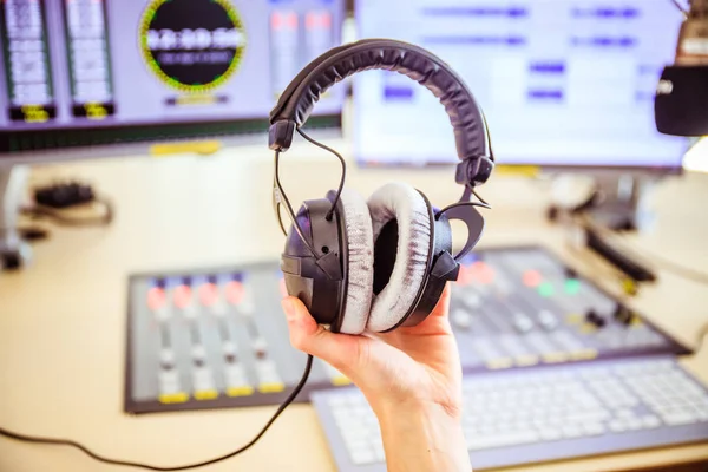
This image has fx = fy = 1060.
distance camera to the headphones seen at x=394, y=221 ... 81.5 cm.
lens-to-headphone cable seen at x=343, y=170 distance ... 73.9 cm.
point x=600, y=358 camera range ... 99.3 cm.
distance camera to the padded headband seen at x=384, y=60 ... 75.7 cm.
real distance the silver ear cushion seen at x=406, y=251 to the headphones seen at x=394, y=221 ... 7.3 cm.
